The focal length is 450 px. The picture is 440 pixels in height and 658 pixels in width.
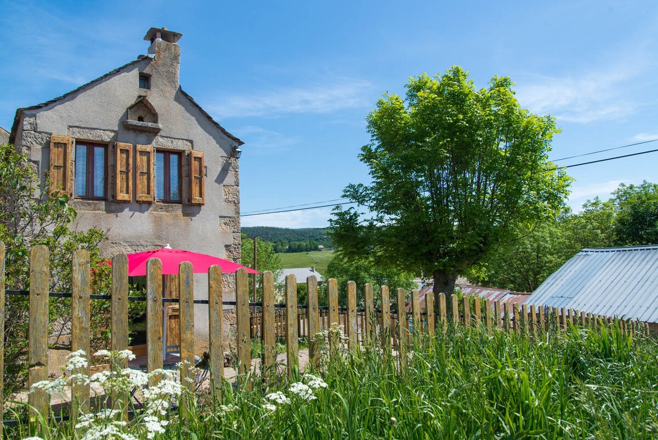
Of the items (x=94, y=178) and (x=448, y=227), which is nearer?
(x=94, y=178)

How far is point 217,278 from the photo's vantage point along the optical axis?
349 cm

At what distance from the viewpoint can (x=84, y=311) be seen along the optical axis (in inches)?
116

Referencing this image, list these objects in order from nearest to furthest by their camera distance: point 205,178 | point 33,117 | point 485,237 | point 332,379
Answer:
point 332,379, point 33,117, point 205,178, point 485,237

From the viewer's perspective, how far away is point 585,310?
12.2 m

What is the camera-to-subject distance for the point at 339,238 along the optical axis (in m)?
18.8

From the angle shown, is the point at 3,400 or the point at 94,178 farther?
the point at 94,178

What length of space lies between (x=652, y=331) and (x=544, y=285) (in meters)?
3.63

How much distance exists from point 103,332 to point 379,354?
137 inches

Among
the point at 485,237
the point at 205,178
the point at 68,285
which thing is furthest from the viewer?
the point at 485,237

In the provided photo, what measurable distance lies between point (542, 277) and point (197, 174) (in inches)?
1227

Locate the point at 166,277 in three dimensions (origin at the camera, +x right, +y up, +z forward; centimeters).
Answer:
(-337, -120, 938)

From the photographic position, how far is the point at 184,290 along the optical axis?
3.28m

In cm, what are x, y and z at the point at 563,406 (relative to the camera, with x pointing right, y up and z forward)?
(127, -100, 243)

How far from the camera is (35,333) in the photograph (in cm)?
280

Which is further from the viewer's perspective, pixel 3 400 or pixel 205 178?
pixel 205 178

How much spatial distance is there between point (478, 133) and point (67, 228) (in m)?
14.0

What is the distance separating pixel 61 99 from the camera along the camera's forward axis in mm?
9078

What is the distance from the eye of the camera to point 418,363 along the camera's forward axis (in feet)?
10.5

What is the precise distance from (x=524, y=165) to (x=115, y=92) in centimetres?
1359

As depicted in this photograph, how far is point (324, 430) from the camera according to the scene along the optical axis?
216 centimetres

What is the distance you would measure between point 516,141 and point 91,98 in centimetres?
1380

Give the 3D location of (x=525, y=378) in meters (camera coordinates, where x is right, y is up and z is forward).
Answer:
(1.02, -0.82, 2.33)
